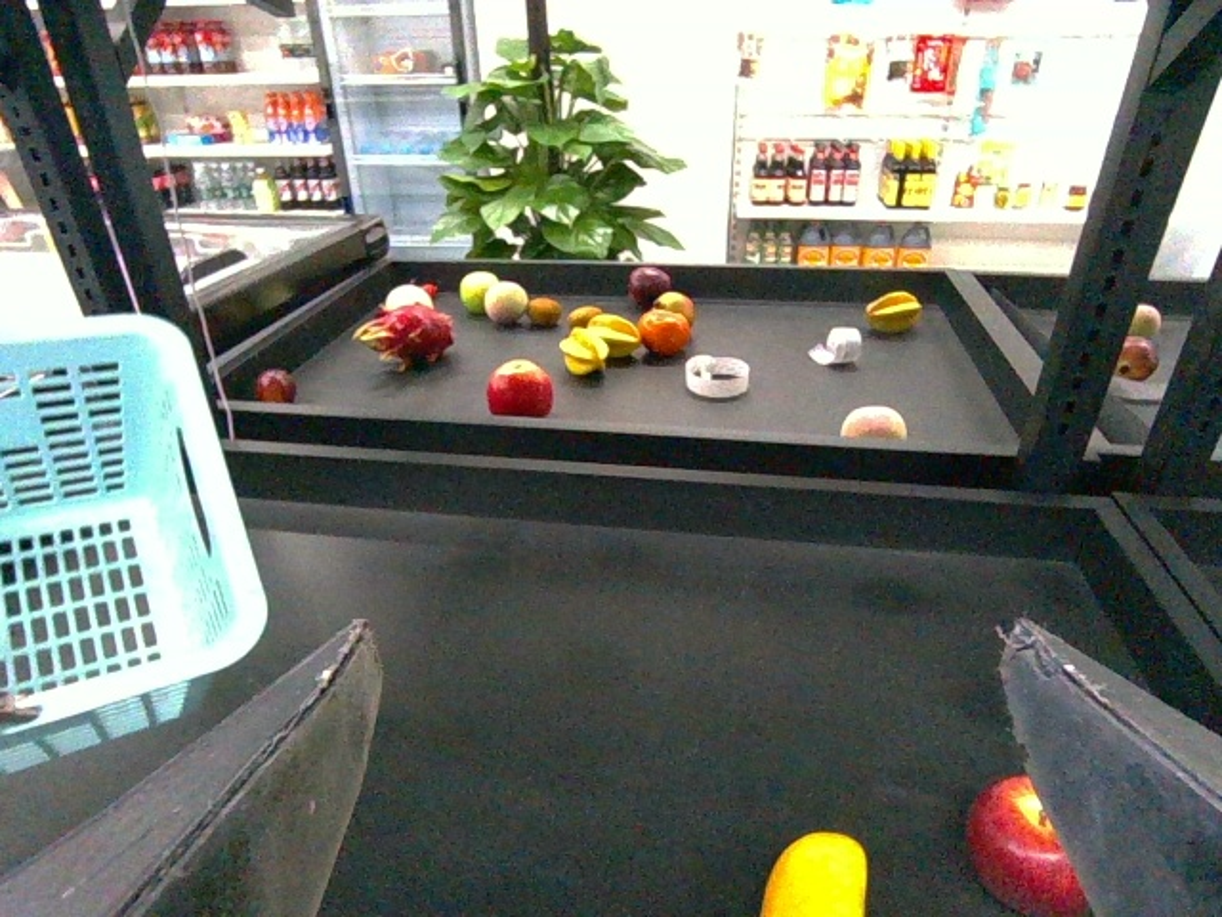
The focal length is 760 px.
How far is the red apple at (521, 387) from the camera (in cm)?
107.6
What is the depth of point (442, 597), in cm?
76.4
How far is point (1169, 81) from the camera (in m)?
0.599
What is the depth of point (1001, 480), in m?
0.860
